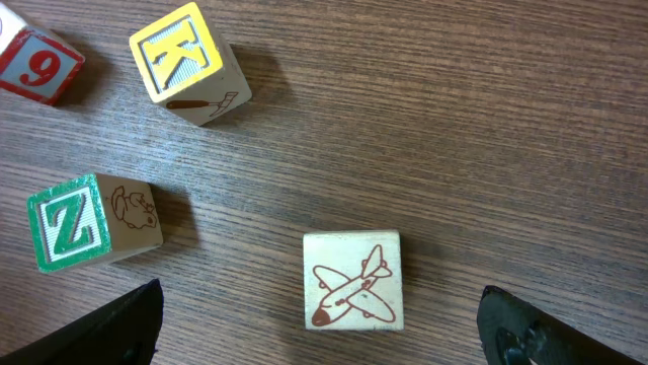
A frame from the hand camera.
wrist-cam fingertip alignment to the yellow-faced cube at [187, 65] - 4.7 cm to the left / 6.0 cm up
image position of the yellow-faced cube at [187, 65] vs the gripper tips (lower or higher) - higher
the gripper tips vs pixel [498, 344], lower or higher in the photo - higher
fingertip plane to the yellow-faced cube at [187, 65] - 5.0 cm
